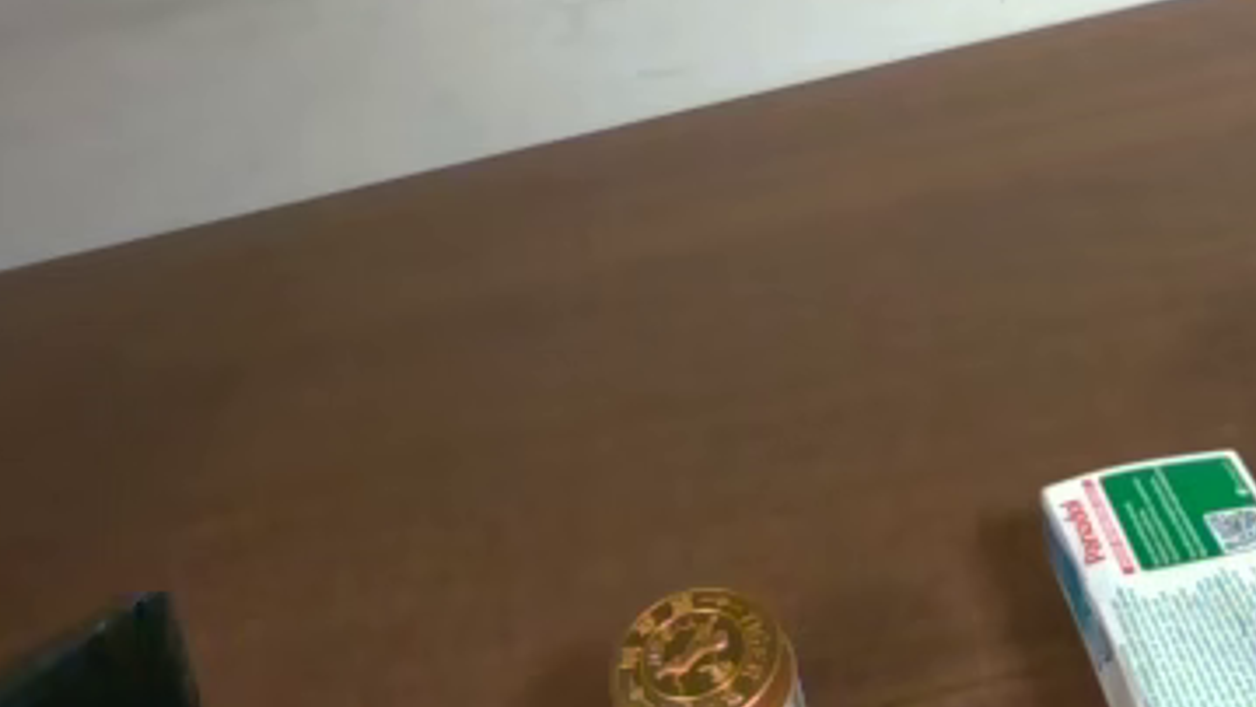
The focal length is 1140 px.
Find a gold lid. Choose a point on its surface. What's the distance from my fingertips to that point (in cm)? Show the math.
Where the fingertips would meet: at (741, 647), depth ~ 9.5 cm
Gold lid: at (704, 659), depth ~ 24.1 cm
Forward = object depth - fingertip depth = 24.1 - 9.5 = 14.6 cm
Right of the fingertips ~ -0.9 cm
Down from the fingertips ~ 5.4 cm
Total distance = sqrt(forward**2 + right**2 + down**2) = sqrt(14.6**2 + (-0.9)**2 + 5.4**2) = 15.6 cm
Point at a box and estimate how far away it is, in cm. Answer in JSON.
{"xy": [1173, 554], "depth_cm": 26.7}
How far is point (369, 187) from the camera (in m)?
0.649
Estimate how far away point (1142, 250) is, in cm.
42.6
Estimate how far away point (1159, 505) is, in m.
0.280
